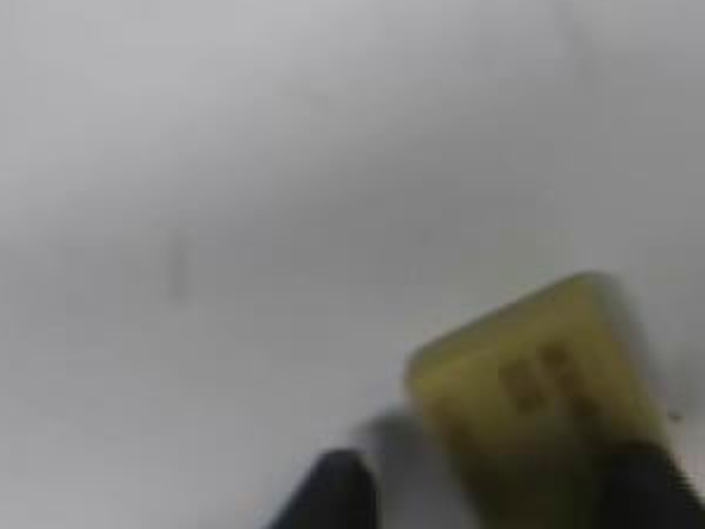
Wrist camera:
Measure the straight-line distance from the spot at (55, 429) to the spot at (323, 297). Measure in mm. Answer in a sentence. -> Going straight from the spot at (55, 429) to the spot at (323, 297) covers 32 mm.
Where along the depth axis is the spot at (504, 471), counting from the camera, in mm? Answer in a sentence. -> The distance between the lens and the spot at (504, 471) is 114 mm.
Please compute the straight-line distance between the spot at (367, 494) and the spot at (457, 198). Measure in mm. Answer in a sentence. -> The estimated distance from the spot at (457, 198) to the spot at (367, 494) is 30 mm.
What's the spatial distance between the spot at (504, 471) and the spot at (17, 71), in mm? Answer in a sentence. -> The Euclidean distance from the spot at (504, 471) to the spot at (17, 71) measures 60 mm.
In this picture, how far from the camera is the spot at (457, 198), in mm? Answer in a sentence. -> The spot at (457, 198) is at a depth of 112 mm.
How far from the camera would you say the spot at (367, 494) is, in mm? Answer in a sentence. -> The distance from the camera to the spot at (367, 494) comes out to 108 mm.
Can you tell how far the spot at (128, 487) is from the camera, in mm? Answer in a sentence. -> The spot at (128, 487) has a depth from the camera of 126 mm.
camera to the spot at (323, 297) distance pls
Measure in mm. Answer in a sentence. -> The z-distance from the camera to the spot at (323, 297) is 117 mm.
